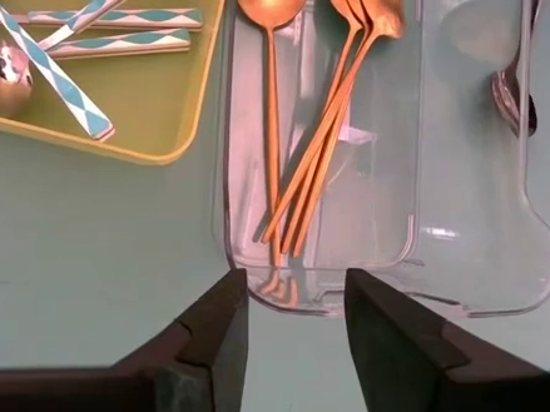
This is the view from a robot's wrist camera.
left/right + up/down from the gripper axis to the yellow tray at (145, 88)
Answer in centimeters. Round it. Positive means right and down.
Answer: (-8, -5)
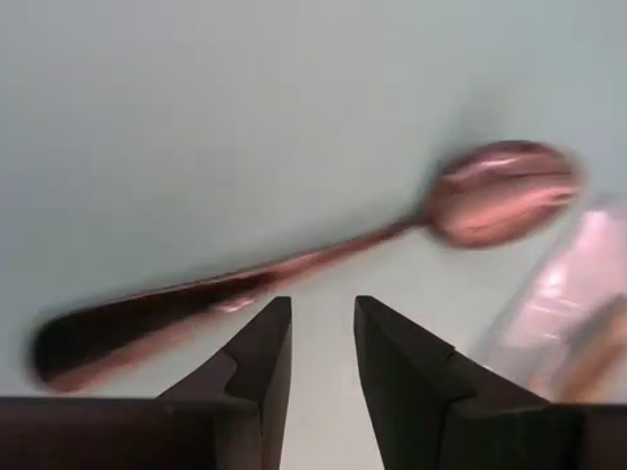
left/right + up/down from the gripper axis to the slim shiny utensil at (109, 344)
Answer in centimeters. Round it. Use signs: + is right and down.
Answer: (-6, 1)
